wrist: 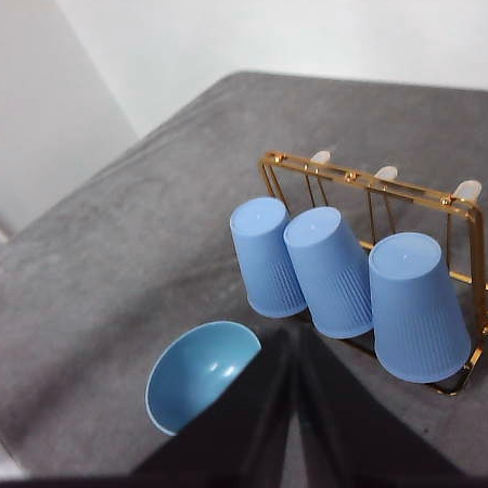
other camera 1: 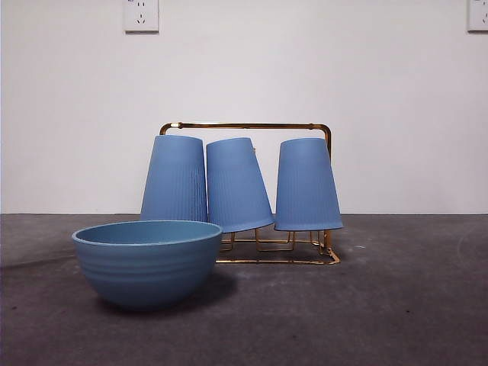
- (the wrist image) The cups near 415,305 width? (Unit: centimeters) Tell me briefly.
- The real-world width of the cups near 415,305 is close to 7 cm.
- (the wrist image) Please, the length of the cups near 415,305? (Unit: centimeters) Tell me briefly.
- The longest measurement of the cups near 415,305 is around 13 cm.
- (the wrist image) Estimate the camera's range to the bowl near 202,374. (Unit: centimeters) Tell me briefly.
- The bowl near 202,374 appears at a camera distance of 52 cm.
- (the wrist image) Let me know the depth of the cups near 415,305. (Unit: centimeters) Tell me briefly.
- Looking through the camera, the cups near 415,305 is about 37 cm away.
